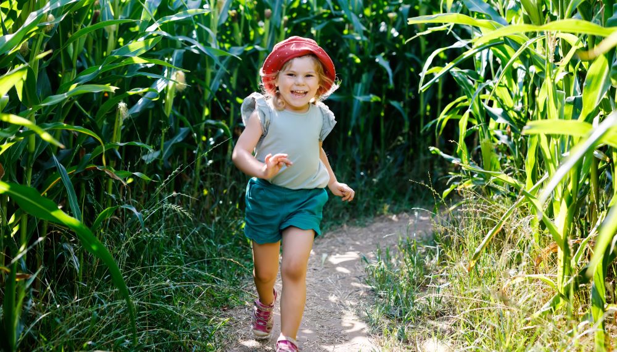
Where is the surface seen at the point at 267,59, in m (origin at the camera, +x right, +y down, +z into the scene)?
(-0.17, -0.48, 2.50)

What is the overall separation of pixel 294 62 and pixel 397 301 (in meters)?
1.19

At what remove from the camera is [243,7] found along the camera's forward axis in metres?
4.18

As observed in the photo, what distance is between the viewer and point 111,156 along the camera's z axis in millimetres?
2924

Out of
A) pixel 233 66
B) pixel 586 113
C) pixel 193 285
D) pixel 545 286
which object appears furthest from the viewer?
pixel 233 66

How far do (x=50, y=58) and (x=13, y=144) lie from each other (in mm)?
353

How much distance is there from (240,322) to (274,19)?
213 cm

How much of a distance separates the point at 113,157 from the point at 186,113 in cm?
82

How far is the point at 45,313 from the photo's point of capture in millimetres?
1991

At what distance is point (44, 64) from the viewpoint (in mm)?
2277

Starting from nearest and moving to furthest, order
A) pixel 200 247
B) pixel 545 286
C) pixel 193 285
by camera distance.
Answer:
1. pixel 545 286
2. pixel 193 285
3. pixel 200 247

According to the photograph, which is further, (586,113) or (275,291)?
(275,291)

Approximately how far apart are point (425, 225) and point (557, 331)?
6.67 feet

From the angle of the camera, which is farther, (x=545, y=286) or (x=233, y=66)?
(x=233, y=66)

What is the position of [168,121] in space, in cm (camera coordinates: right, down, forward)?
(-75, -29, 320)

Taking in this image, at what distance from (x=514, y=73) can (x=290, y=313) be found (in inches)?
67.2

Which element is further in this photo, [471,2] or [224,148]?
[224,148]

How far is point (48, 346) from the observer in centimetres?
178

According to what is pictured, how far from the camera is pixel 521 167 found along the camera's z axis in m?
3.11

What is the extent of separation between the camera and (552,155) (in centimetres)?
222

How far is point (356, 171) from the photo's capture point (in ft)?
15.0

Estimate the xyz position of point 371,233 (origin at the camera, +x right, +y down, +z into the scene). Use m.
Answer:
(0.43, 0.39, 4.11)

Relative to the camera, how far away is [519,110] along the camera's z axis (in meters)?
2.99
